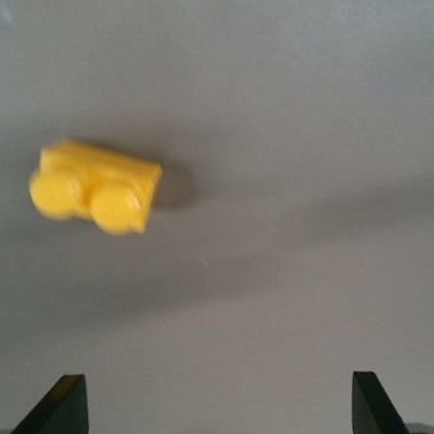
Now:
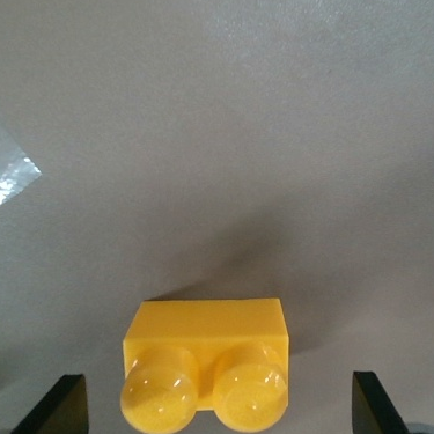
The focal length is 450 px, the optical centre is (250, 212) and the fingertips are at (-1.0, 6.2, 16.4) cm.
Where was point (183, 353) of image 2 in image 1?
[81, 170]
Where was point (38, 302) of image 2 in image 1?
out of view
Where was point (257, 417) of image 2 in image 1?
[115, 219]
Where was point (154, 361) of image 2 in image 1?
[60, 169]
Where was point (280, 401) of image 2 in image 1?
[134, 217]
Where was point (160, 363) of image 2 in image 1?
[63, 171]
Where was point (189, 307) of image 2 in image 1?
[96, 149]
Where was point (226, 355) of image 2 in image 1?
[109, 181]
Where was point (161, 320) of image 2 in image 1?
[73, 149]
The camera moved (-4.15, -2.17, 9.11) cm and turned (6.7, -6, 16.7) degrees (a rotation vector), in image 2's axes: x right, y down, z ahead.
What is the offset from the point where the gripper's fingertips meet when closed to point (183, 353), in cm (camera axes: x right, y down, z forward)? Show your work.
In image 1: (81, 170)
Lens distortion: small
Corrected for the turn = (81, 170) rotated by (-6.7, 6, -16.7) degrees = (135, 265)
Parallax in y = 265 − 353 = -88 px
Pixels from centre = 265 − 212 = 53 px
Depth = (focal length × move down − pixels from centre × move ahead) / parallax = (450 × (-2.17) − 53 × 9.11) / (-88) = (-976.5 − 482.83) / (-88) = -1459.33 / (-88) = 16.6 cm
Right of the camera = (x − centre x) × depth / focal length = (183 − 250) × 16.6 / 450 = -2.5 cm
Down from the camera = (y − centre y) × depth / focal length = (353 − 212) × 16.6 / 450 = 5.2 cm
Offset = (right, down, depth) − fingertips = (-2.5, 5.2, 16.6) − (-1.0, 6.2, 16.4) = (-1.5, -1.0, 0.2) cm
Would closing now pinch that exact spot? maybe
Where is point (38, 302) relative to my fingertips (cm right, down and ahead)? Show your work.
In image 1: out of view, so can't triangulate
Estimated depth ≈ 19.9 cm
Right of the camera = (x − centre x) × depth / focal length = (38 − 250) × 19.9 / 450 = -9.4 cm
Down from the camera = (y − centre y) × depth / focal length = (302 − 212) × 19.9 / 450 = 4.0 cm
Offset = (right, down, depth) − fingertips = (-9.4, 4.0, 19.9) − (-1.0, 6.2, 16.4) = (-8.4, -2.2, 3.5) cm
Would closing now pinch that exact spot? no
